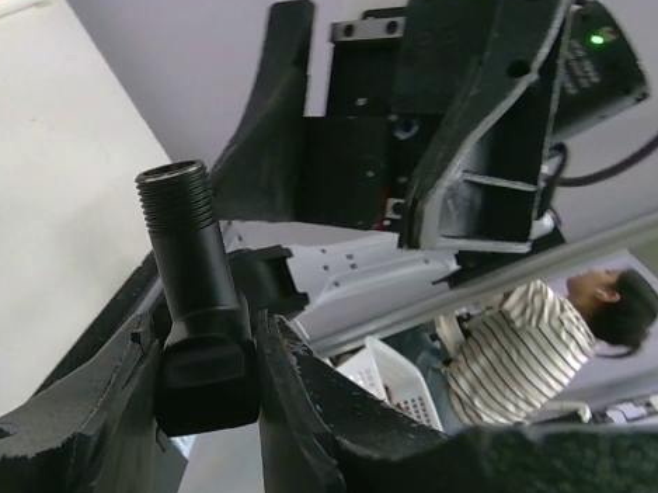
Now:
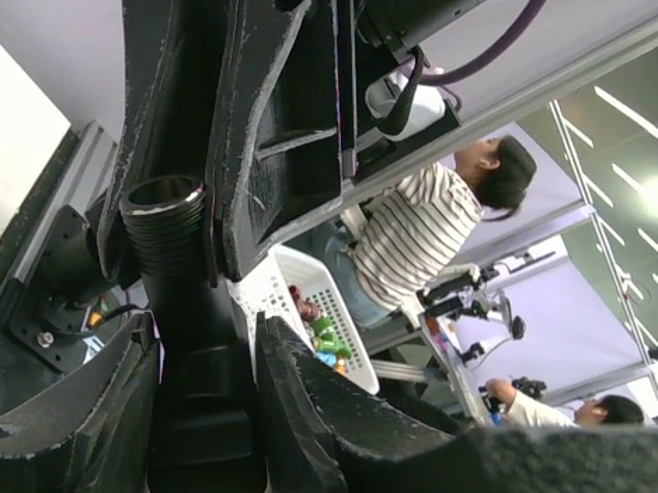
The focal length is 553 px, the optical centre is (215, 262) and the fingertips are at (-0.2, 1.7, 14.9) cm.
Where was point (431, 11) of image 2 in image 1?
[576, 114]
